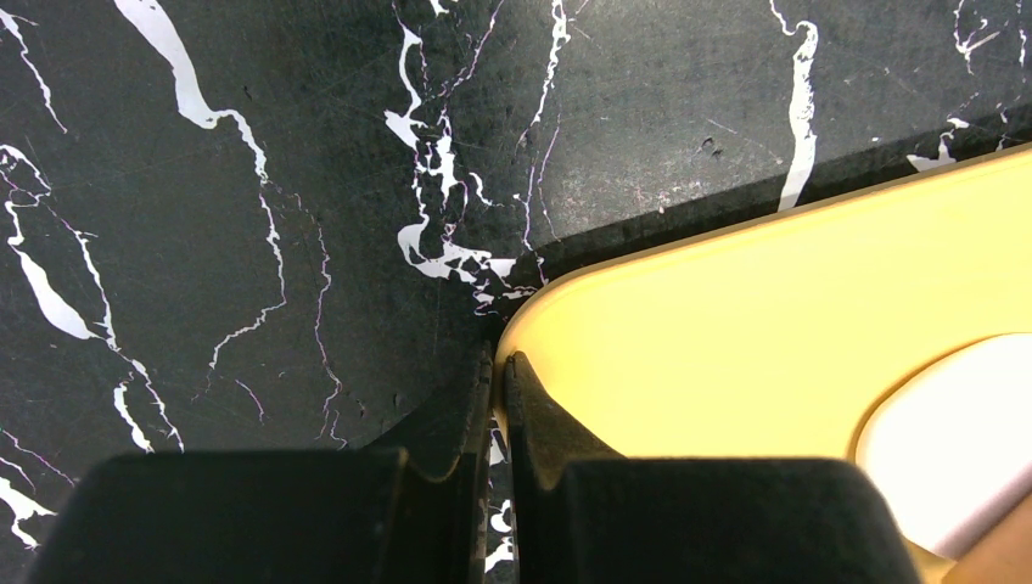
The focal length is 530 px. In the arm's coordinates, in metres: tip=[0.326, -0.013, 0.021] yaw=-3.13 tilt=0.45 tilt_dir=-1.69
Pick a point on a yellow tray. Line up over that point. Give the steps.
Yellow tray: at (725, 346)
Where the gripper would land: (497, 353)
Gap right in the picture ≈ 0.067 m
Gap up in the picture ≈ 0.000 m
Picture right, in the arm's axes = (cos(yaw), sin(yaw)) = (cos(-3.13), sin(-3.13)) = (-1.000, -0.012)
Picture up, in the arm's axes = (-sin(yaw), cos(yaw)) = (0.012, -1.000)
Move = gap right · picture right + gap up · picture up = 0.067 · (-1.000, -0.012) + 0.000 · (0.012, -1.000) = (-0.067, -0.001) m
Target = tip + move = (0.326, -0.013) + (-0.067, -0.001) = (0.259, -0.014) m
Distance to move = √((-0.067)² + (-0.001)²) = 0.067 m
Lined up already (within 0.02 m)? 0.067 ≥ 0.02, so no
